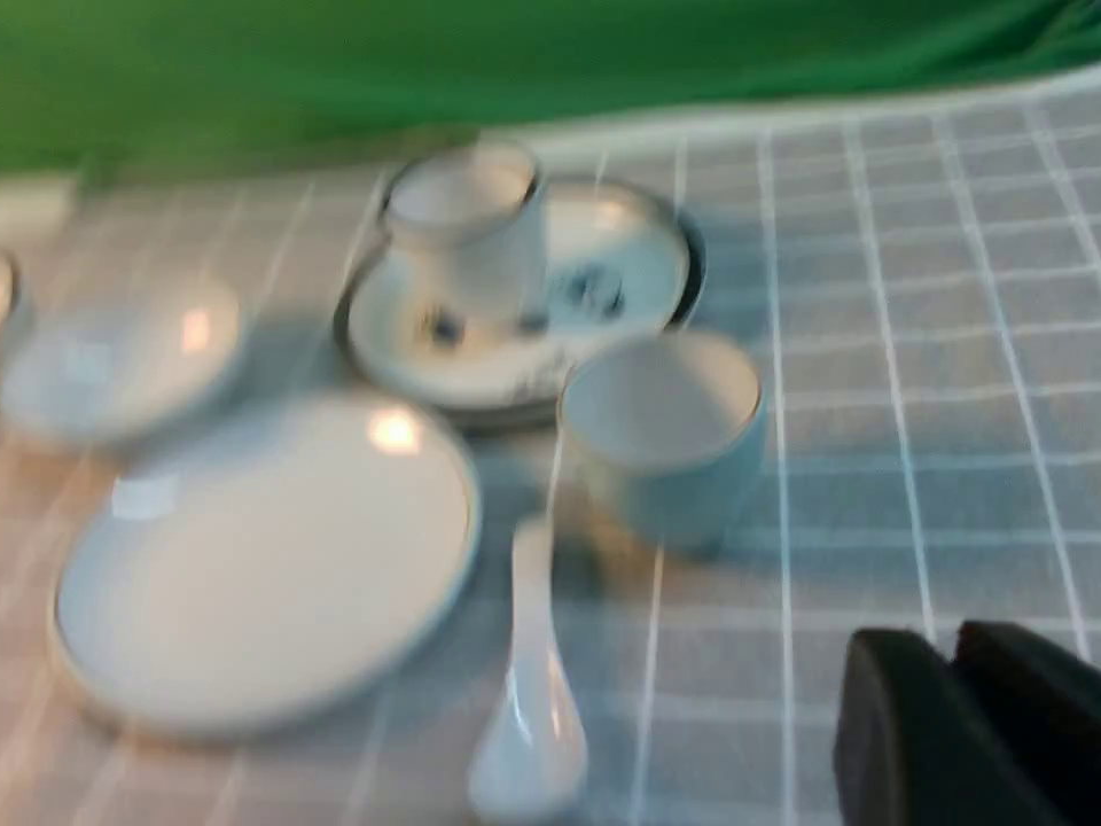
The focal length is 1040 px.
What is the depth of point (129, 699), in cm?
39.9
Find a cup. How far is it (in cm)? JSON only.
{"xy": [665, 399], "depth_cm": 40.1}
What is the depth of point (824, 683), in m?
0.362
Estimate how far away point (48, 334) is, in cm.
57.1
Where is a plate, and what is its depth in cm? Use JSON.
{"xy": [267, 569], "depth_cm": 44.2}
